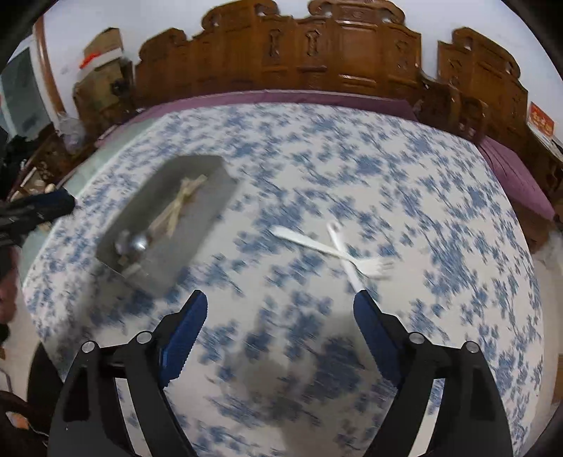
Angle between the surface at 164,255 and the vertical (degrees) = 0 deg
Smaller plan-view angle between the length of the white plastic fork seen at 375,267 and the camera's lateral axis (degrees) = 24 deg
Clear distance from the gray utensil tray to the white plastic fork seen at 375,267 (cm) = 7.7 centimeters
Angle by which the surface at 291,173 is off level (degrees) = 0 deg
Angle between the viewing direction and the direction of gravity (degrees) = 39 deg
